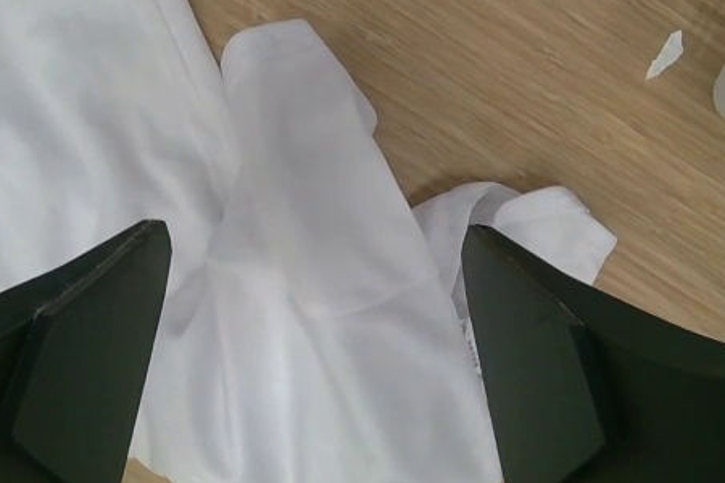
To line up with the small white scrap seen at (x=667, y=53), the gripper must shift right.
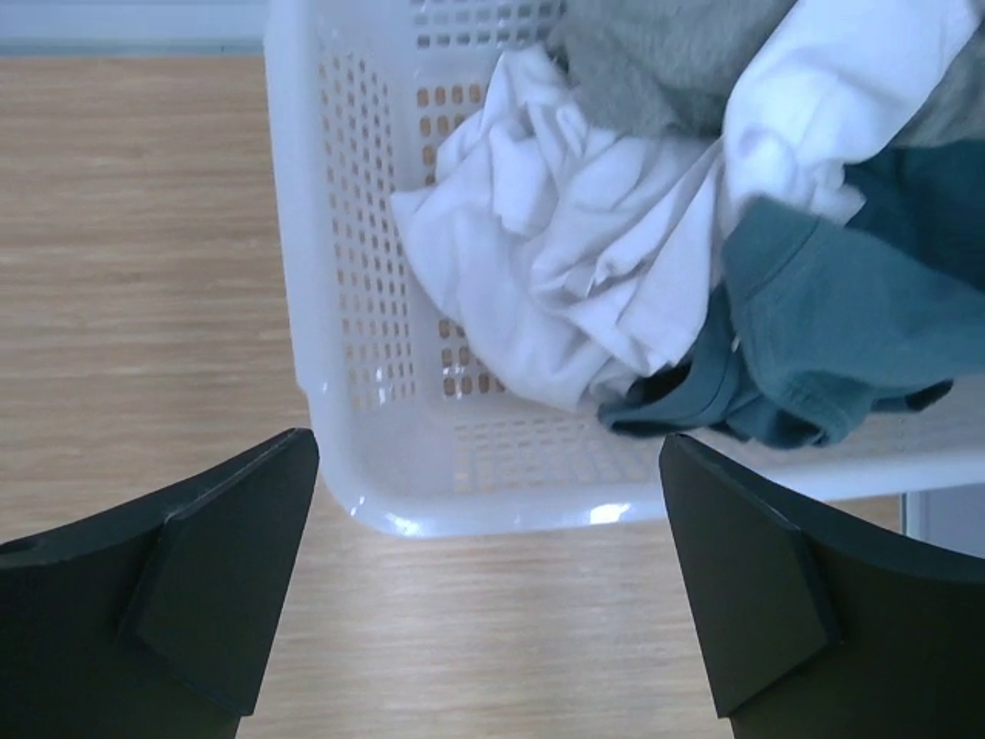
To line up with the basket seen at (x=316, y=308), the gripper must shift left.
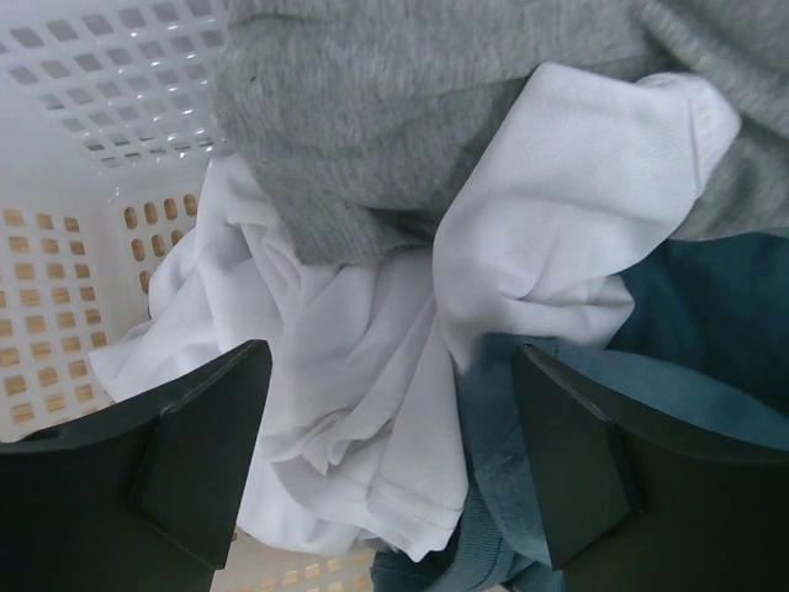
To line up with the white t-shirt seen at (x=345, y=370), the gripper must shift left.
